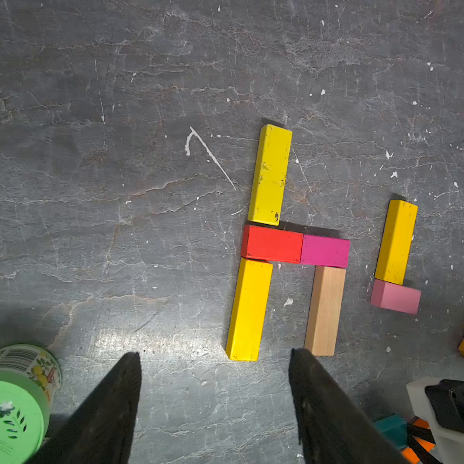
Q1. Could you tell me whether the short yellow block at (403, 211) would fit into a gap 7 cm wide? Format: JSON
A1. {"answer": true}

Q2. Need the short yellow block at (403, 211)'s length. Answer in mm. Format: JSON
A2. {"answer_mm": 90}

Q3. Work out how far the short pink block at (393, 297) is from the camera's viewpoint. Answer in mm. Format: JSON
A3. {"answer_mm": 300}

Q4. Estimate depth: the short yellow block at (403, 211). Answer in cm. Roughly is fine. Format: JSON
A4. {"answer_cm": 30}

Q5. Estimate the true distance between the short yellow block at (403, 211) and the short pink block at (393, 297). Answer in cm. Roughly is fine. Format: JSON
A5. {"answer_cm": 9}

